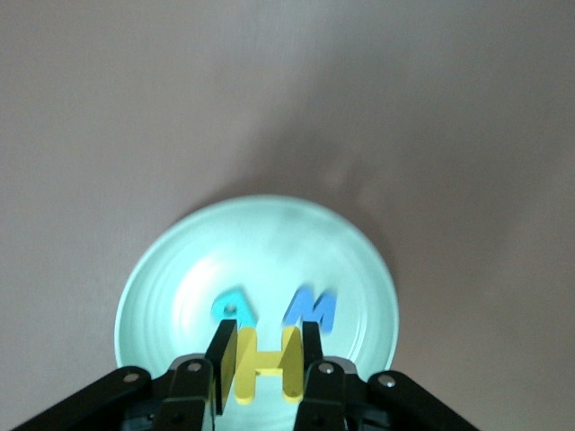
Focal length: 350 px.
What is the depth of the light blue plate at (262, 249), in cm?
24.3
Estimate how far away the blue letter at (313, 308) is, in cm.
27.0
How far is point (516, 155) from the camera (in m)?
0.278
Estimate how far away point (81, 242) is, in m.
0.243
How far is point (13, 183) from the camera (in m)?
0.230
